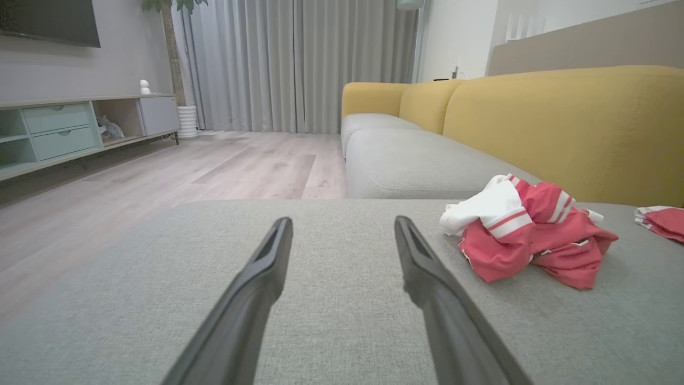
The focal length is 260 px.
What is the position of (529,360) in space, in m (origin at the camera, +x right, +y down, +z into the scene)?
(0.147, 0.123, 0.198)

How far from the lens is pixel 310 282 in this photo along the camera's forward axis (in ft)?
0.88

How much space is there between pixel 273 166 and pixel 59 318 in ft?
6.06

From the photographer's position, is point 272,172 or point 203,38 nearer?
point 272,172

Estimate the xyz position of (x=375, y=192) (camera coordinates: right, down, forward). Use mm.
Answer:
(92, -32, 706)

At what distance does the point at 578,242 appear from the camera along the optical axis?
27.3 centimetres

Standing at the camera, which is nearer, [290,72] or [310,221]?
[310,221]

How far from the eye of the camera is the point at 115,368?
186 millimetres

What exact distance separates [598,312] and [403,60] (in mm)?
3703

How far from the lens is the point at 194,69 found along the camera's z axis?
3.33m

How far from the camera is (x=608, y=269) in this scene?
0.952ft

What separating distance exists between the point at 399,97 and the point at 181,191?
218.1cm

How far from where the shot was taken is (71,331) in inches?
8.40

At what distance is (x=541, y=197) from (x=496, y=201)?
5.6 cm

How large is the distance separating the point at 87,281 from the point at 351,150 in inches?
46.41

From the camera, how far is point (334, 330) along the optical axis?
21.9 centimetres

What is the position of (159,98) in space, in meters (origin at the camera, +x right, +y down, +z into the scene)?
(-1.647, -0.955, 2.308)

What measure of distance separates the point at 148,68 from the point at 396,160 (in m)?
3.04

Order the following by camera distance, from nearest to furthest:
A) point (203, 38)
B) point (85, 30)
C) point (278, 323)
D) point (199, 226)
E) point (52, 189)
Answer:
point (278, 323), point (199, 226), point (52, 189), point (85, 30), point (203, 38)

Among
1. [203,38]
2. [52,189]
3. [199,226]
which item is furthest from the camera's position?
[203,38]

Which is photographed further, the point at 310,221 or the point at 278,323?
the point at 310,221

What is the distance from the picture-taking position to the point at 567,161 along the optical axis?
0.73 metres

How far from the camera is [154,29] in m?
2.63
